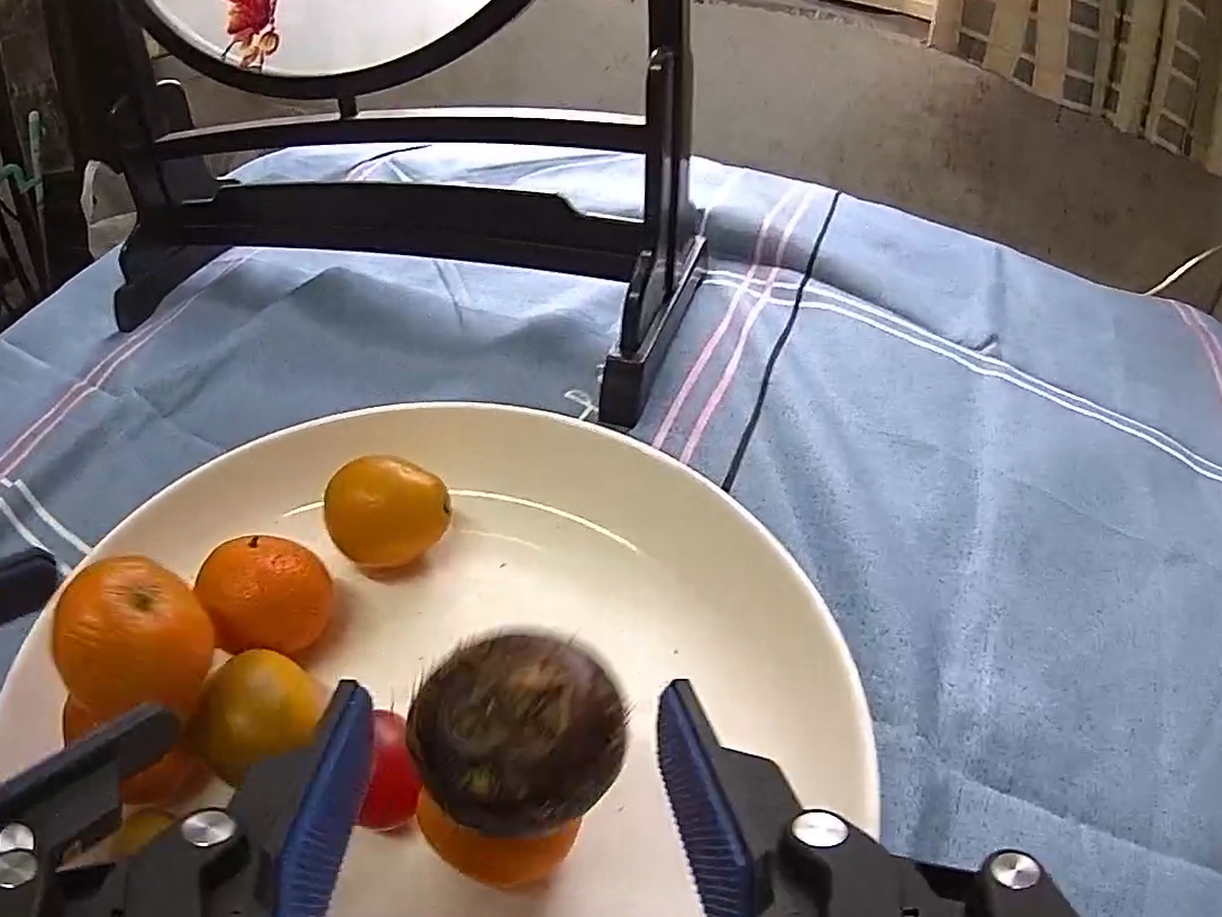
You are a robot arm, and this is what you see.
**Question:** need width of the dark wrinkled fruit near (516, 727)
**Answer:** about 3.8 cm

**Question:** I'm about to grab the small yellow fruit near (385, 504). How wide is it?
**Answer:** about 4.1 cm

**Question:** Which is at less depth: the small yellow fruit near (385, 504) or the dark wrinkled fruit near (516, 727)?
**Answer:** the dark wrinkled fruit

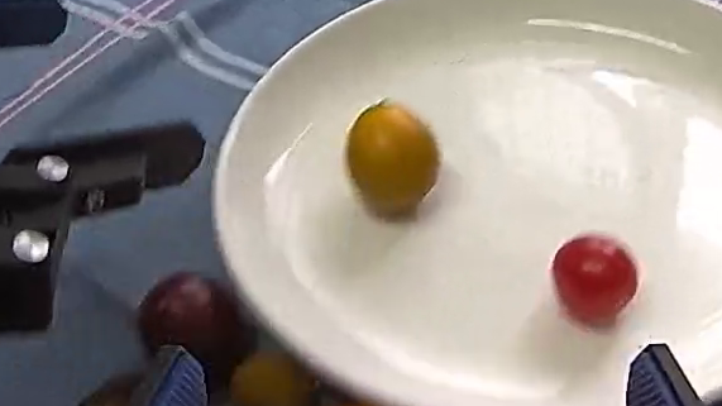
**Question:** need width of the red cherry tomato near (592, 271)
**Answer:** about 2.8 cm

**Question:** Which is at less depth: the red cherry tomato near (592, 271) or the white plate?
**Answer:** the red cherry tomato

